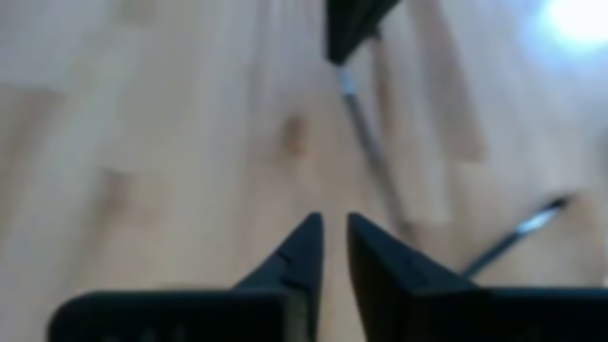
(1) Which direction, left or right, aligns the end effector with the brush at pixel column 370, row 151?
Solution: right
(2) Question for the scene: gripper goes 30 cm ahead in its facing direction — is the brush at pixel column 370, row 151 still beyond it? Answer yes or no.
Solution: no
